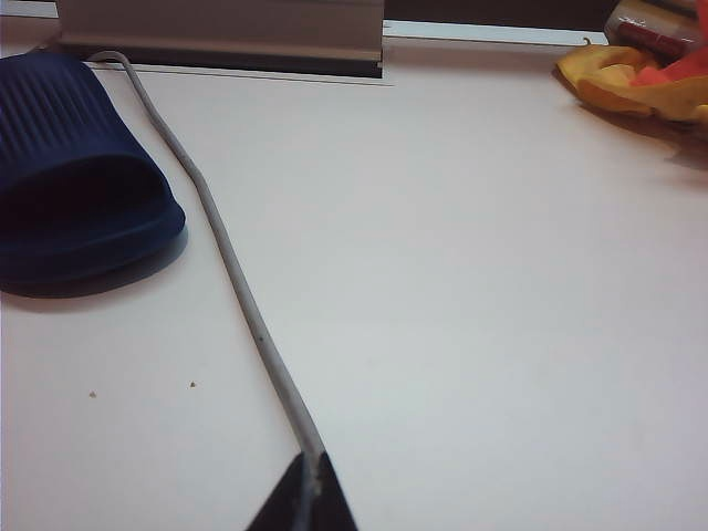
Query: right shift needed to reach the ribbed slipper at pixel (77, 188)?
Result: no
